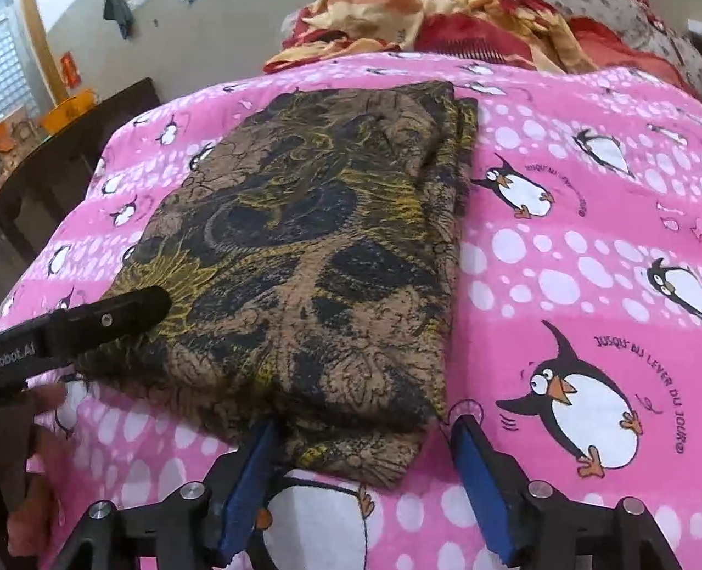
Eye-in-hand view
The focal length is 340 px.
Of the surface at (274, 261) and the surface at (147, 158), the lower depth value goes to the surface at (274, 261).
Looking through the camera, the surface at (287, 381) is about 102 millimeters away.
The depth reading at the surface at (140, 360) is 122 millimeters.
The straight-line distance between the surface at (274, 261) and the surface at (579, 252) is 149 millimeters.
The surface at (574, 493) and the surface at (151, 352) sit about 165 millimeters from each other.
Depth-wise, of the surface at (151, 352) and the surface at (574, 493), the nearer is the surface at (574, 493).
